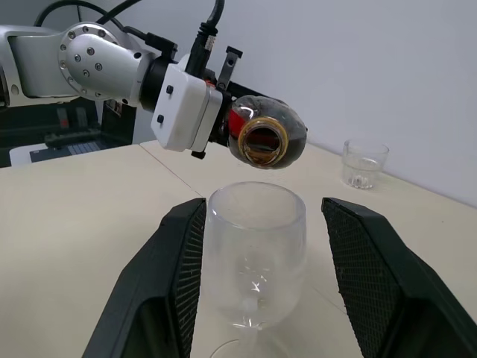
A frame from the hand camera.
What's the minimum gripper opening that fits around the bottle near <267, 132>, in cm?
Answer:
5.2
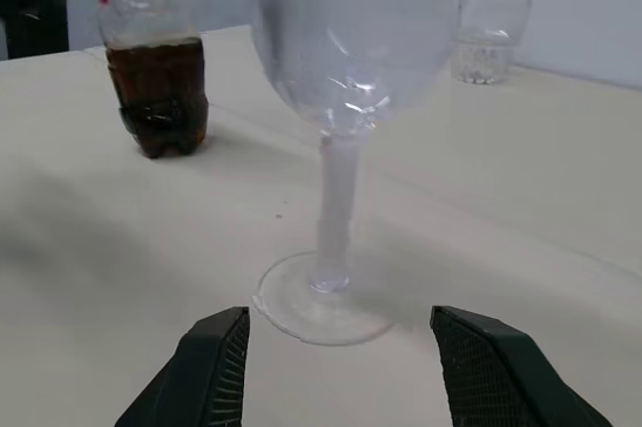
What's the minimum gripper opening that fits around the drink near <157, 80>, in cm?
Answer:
6.2
